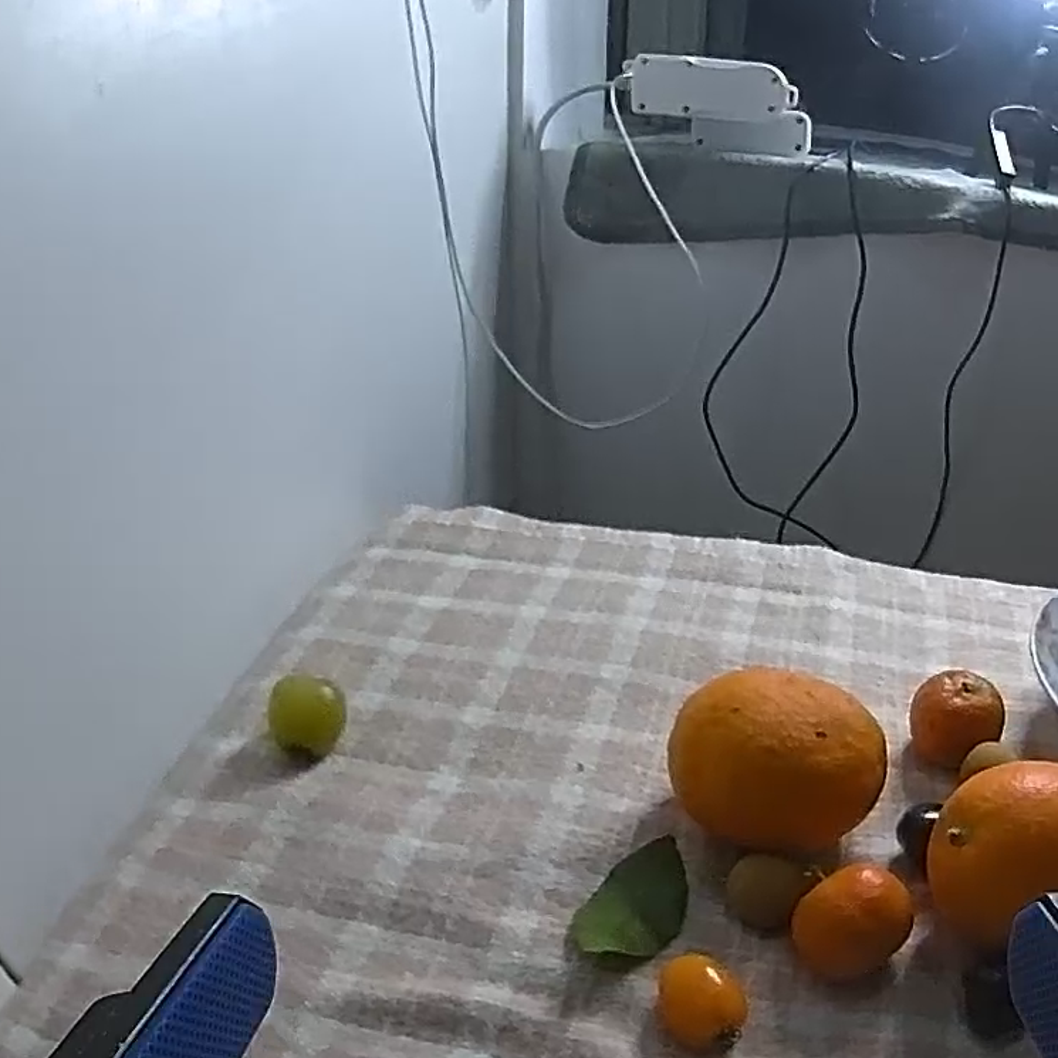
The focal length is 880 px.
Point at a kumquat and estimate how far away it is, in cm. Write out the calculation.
Position in the image: (700, 999)
Endpoints: (653, 1004), (749, 1004)
Apparent span = 749 − 653 = 96 px
Actual span ≈ 2.7 cm
Distance = focal length × actual span ÷ apparent span = 880 × 2.7 ÷ 96 = 24.8 cm
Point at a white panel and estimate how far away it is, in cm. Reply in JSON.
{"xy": [23, 271], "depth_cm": 21.6}
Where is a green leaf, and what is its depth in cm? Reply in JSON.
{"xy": [636, 903], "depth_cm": 27.9}
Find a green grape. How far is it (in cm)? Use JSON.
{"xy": [307, 712], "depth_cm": 32.5}
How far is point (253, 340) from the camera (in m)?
0.362
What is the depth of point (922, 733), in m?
0.334
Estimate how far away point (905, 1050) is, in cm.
23.4
